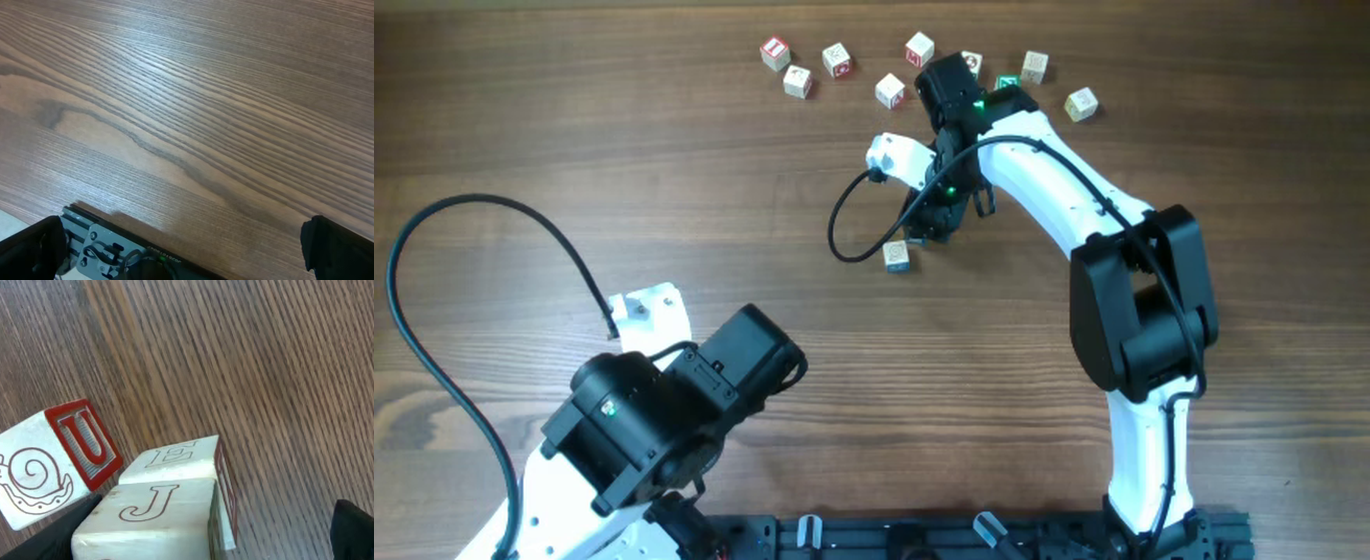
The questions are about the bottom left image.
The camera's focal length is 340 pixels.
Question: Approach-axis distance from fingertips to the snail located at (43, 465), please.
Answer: 1.3 centimetres.

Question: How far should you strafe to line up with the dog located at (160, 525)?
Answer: Left 1.2 centimetres.

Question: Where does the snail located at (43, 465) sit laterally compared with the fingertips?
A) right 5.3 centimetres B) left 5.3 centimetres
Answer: B)

